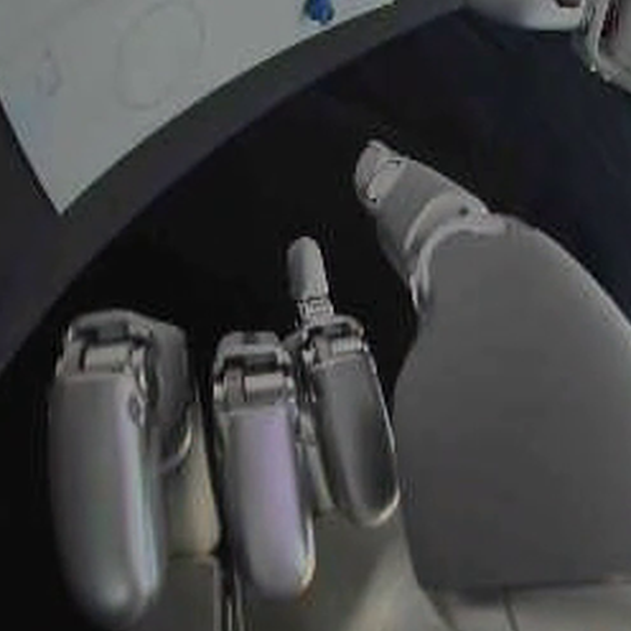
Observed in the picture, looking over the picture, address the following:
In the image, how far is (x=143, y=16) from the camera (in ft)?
0.511

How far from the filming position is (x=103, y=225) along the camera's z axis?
0.269 meters

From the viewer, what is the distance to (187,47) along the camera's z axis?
0.652 feet

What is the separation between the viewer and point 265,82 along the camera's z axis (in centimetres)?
33.4

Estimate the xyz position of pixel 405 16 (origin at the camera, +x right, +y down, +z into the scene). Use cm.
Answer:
(11.6, -36.2, 42.8)

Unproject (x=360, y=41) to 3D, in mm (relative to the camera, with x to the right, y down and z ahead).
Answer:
(45, -293, 402)

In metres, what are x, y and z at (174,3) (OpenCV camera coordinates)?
(-0.091, -0.140, 0.164)

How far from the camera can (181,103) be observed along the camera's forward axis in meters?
0.237

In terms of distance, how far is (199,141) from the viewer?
0.318 meters

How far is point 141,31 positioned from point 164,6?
0.055 feet

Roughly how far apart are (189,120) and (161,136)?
3.1 centimetres

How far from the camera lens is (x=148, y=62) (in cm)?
18.4

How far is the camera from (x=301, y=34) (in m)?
0.283

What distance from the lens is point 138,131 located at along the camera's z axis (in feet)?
0.727
